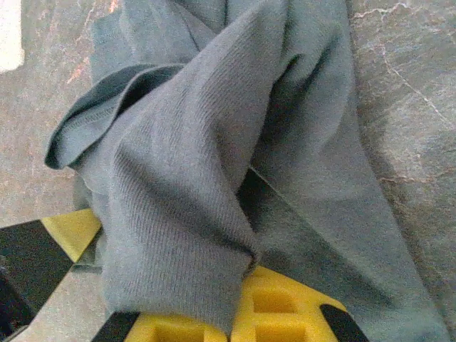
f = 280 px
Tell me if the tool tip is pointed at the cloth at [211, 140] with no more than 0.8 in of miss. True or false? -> False.
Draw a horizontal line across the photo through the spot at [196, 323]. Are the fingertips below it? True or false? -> False.
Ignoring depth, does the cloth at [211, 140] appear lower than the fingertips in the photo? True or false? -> False.
